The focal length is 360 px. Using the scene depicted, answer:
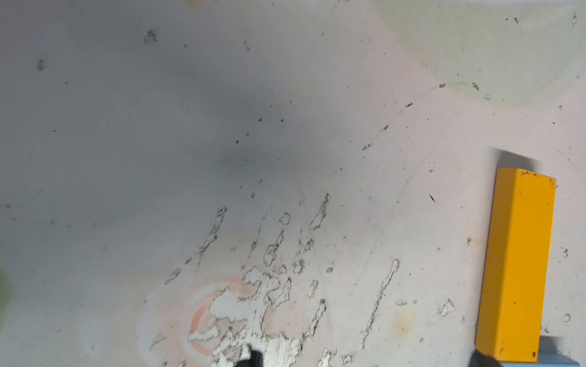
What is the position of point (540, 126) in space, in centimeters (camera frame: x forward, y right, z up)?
(18.4, 14.2, 3.0)

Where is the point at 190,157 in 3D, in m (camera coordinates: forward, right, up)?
(0.158, -0.039, 0.010)

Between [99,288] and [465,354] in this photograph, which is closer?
[99,288]

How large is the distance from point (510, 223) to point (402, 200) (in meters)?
0.06

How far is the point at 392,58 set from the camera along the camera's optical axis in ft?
0.55

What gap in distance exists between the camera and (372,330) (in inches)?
6.85

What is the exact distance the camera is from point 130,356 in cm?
15.9

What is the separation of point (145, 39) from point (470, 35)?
0.15 meters

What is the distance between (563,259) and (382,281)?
11.6cm

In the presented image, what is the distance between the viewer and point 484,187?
0.18 meters

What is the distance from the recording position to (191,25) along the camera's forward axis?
0.506 ft

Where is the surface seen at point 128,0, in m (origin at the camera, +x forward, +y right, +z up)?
(0.151, -0.061, 0.066)

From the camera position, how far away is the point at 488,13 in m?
0.18

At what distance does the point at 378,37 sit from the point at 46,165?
0.14m

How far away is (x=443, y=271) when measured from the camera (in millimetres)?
179

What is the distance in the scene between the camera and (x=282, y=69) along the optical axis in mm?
161

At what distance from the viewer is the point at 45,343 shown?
6.09 inches

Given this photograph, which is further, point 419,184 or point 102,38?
point 419,184

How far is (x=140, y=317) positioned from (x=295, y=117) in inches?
3.68

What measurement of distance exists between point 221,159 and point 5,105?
72 millimetres
